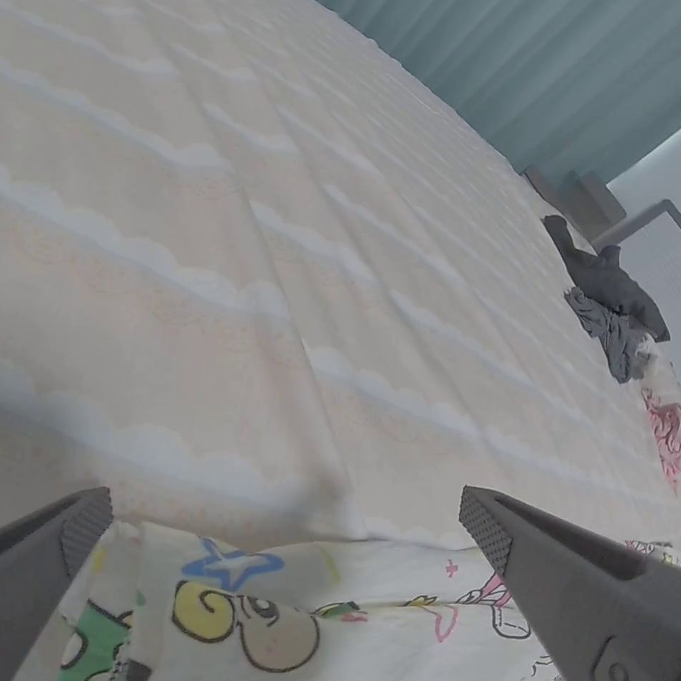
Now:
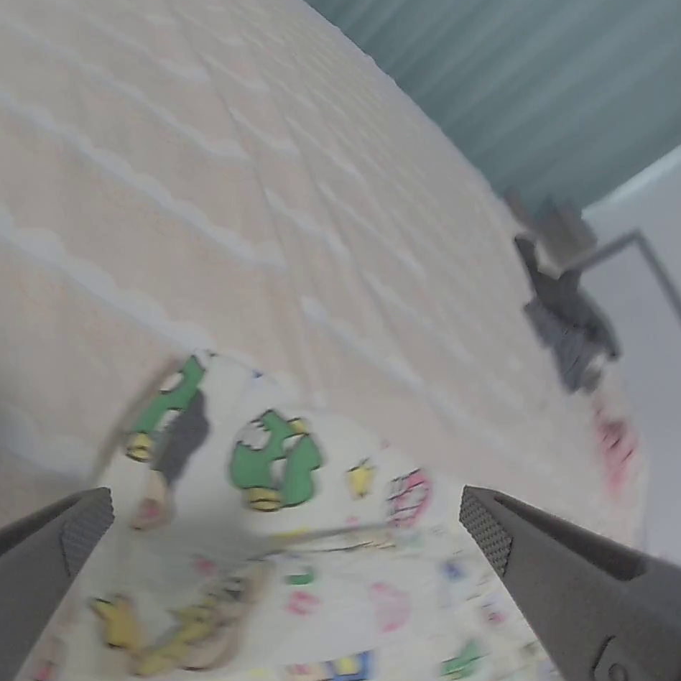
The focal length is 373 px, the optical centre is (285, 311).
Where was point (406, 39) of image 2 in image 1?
[408, 17]
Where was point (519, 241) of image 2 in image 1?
[549, 222]
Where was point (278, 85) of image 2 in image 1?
[268, 72]
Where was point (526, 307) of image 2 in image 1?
[568, 297]
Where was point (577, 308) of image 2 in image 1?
[618, 291]
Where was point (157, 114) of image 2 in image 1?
[105, 123]
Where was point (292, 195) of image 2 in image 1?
[292, 206]
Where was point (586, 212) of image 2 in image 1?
[611, 185]
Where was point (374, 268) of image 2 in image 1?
[405, 286]
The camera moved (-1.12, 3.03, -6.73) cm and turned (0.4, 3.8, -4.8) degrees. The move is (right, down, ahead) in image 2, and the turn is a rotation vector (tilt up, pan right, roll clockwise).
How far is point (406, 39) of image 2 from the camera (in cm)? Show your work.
In image 1: (408, 17)
Lens distortion: too large to triangulate
Estimated depth: about 113.4 cm
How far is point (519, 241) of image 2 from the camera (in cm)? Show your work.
In image 1: (549, 222)
Lens distortion: too large to triangulate
Estimated depth: about 100.4 cm
